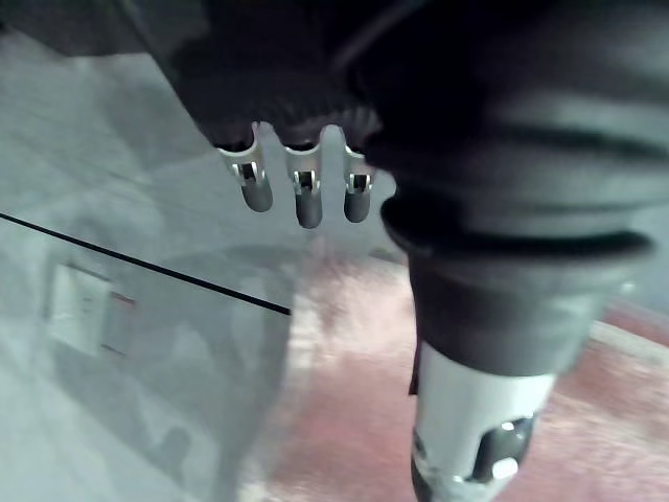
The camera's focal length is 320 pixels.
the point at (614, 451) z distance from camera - 0.127 m.
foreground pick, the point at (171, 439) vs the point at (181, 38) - The point at (181, 38).
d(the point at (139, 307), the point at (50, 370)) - 0.126 m.
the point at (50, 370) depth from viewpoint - 0.299 m.
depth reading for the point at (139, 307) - 0.269 m.
